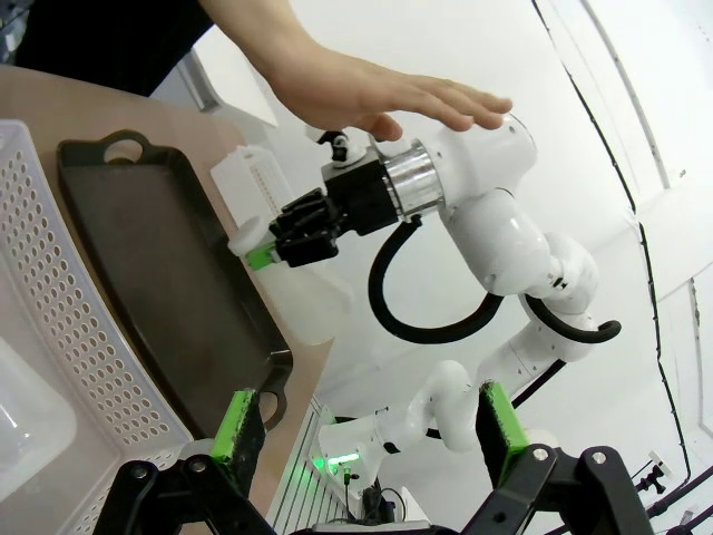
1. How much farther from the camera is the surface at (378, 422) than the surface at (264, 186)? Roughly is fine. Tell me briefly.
162 mm more distance.
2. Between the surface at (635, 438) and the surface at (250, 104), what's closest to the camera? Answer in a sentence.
The surface at (250, 104) is closer.
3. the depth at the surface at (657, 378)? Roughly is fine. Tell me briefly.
1604 mm, roughly.
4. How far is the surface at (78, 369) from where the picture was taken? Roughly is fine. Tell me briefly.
261 mm or so.
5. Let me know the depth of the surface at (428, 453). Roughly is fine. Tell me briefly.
1765 mm.
